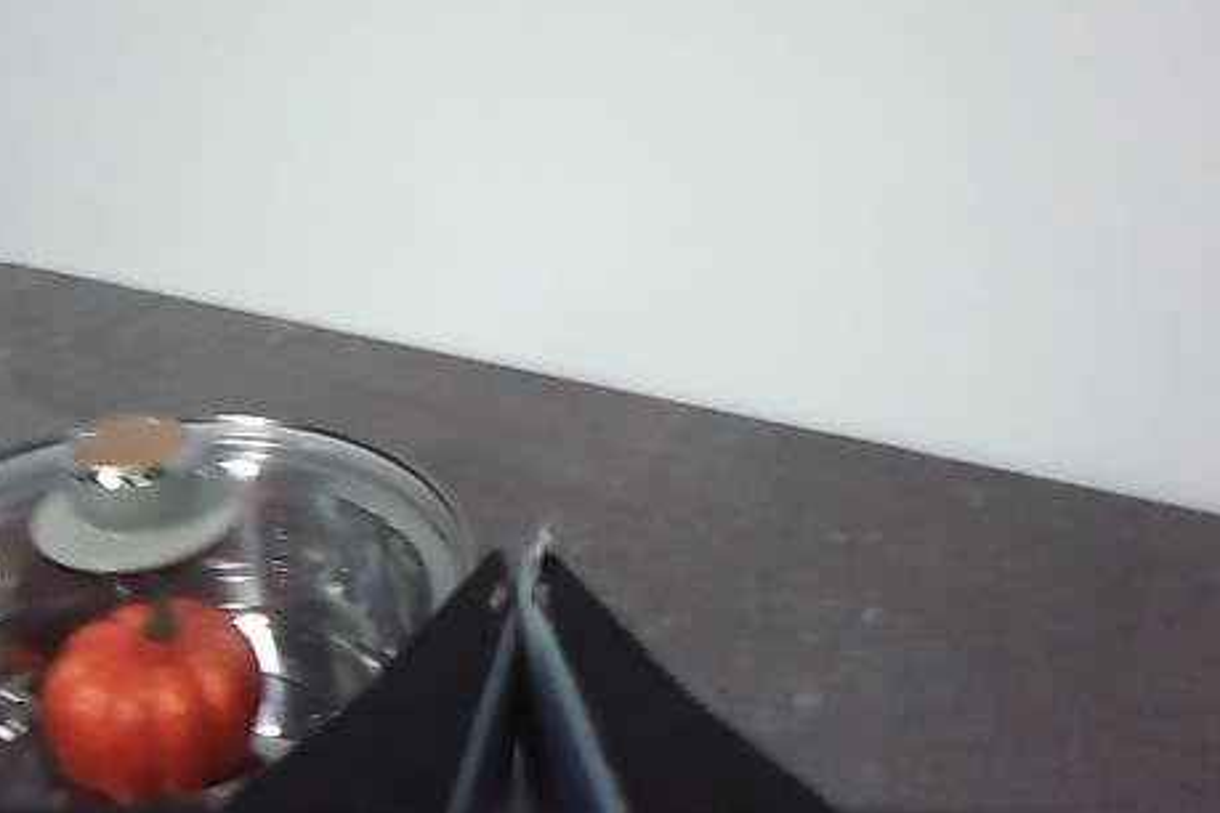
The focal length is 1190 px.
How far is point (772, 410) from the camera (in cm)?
85.4
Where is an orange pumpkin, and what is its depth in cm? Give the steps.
Location: (155, 686)
Endpoints: (43, 716), (260, 682)
Size in the image = √((260 - 43)² + (716 - 682)²) = 220 px
True size ≈ 7.8 cm
Depth = focal length · true size / size in the image = 1190 · 7.8 / 220 = 42.2 cm
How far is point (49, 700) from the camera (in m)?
0.446
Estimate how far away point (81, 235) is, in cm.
105.0
